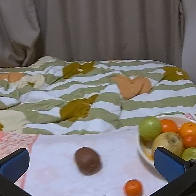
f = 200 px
1. Measure the width of the brown kiwi @ 88,160 from the image. In centimetres, please.
5.3 centimetres
2. depth from camera for the small mandarin @ 133,188
In centimetres, please.
33.2 centimetres
3. depth of the brown kiwi @ 88,160
In centimetres, please.
38.9 centimetres
